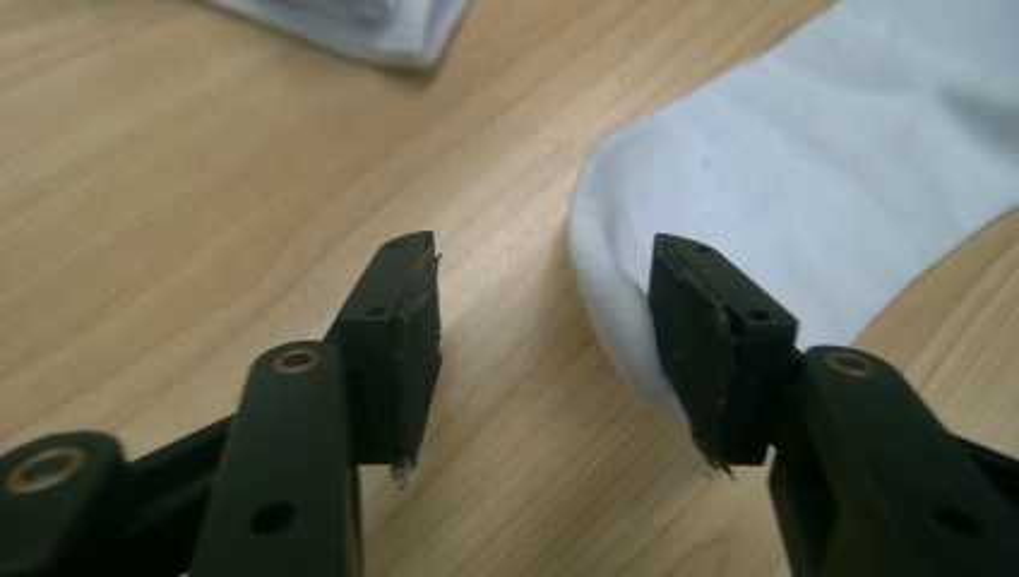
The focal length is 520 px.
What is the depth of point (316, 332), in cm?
12.9
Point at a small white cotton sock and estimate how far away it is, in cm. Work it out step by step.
Location: (830, 164)
Edge pixels: (747, 65), (885, 304)
Apparent span = sqrt((885 - 747)**2 + (304 - 65)**2) = 276 px
Physical span ~ 8.3 cm
Depth = focal length * physical span / apparent span = 520 * 8.3 / 276 = 15.6 cm
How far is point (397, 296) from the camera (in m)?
0.08
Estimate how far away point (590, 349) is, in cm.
13.4
